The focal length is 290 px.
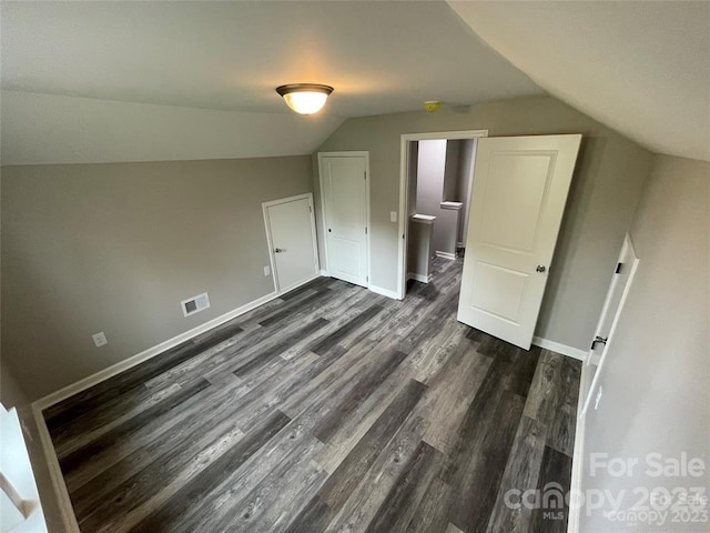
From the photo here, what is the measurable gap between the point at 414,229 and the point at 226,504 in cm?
351

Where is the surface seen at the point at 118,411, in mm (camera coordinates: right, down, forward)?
(-1913, 1169, 2332)

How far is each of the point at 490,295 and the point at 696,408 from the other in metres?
2.32

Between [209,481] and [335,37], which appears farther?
[209,481]

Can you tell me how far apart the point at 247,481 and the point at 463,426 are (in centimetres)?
151

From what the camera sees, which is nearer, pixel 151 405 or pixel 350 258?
pixel 151 405

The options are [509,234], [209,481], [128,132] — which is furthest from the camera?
[509,234]

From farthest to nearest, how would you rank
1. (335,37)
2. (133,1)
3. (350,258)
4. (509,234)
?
(350,258)
(509,234)
(335,37)
(133,1)

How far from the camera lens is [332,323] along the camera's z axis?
338 cm

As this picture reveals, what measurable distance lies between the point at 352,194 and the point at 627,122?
2801 millimetres

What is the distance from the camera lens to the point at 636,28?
0.39m

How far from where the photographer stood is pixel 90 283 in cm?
245

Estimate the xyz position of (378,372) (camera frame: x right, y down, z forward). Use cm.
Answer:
(22, 97, 264)

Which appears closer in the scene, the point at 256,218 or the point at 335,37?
the point at 335,37

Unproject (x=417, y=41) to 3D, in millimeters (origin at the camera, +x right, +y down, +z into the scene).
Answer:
(226, -808, 1039)

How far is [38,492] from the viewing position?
1.21 meters

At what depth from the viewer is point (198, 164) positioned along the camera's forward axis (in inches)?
115

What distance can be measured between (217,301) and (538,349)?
3.47 meters

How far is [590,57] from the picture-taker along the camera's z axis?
2.00 feet

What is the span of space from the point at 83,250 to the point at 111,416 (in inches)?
53.5

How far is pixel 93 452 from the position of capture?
2.02 meters

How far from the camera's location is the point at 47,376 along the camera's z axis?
235cm

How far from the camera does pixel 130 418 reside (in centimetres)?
227
